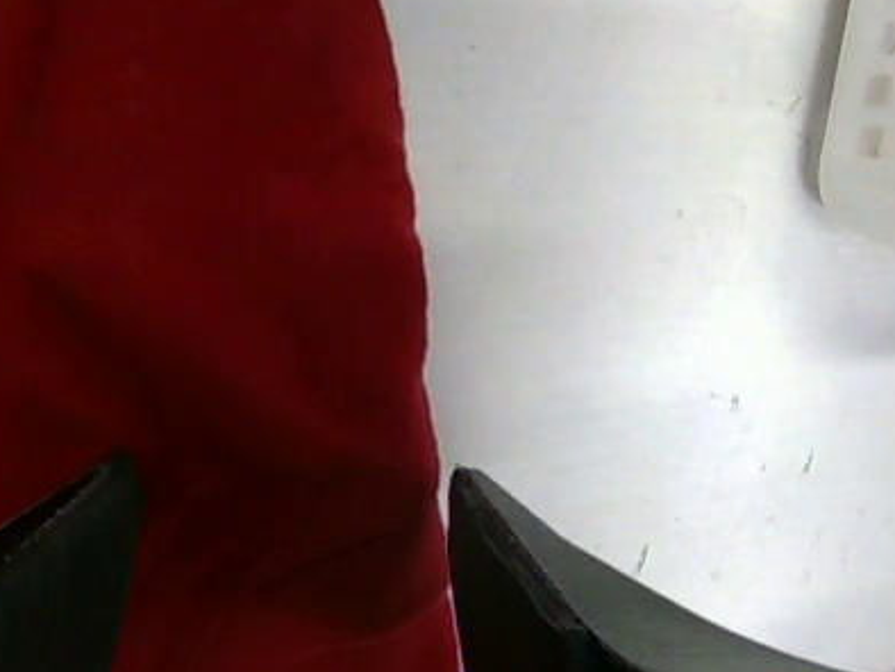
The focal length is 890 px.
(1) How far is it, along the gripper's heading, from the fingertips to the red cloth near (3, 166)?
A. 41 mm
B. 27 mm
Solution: B
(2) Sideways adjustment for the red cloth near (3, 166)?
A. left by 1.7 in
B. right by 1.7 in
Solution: A
